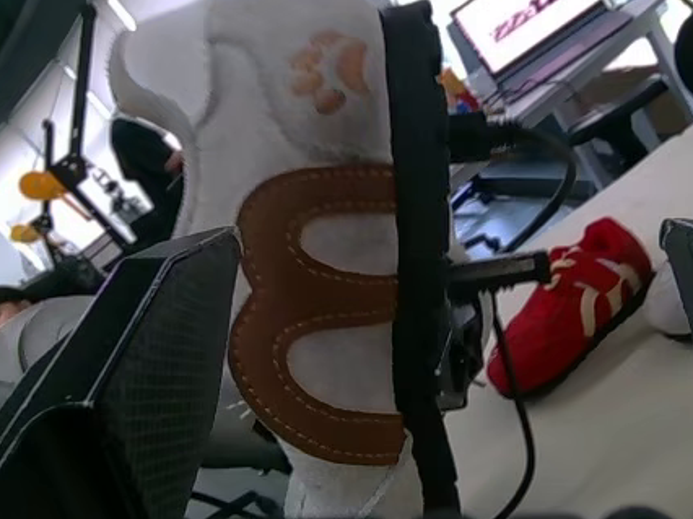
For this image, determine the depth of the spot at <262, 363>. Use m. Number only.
0.158
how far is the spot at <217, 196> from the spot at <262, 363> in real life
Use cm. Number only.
4.3
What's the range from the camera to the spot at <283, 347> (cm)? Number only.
15.6
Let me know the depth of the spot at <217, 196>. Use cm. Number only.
16.5
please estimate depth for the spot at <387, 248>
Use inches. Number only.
5.8
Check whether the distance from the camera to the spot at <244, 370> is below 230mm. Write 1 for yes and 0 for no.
1
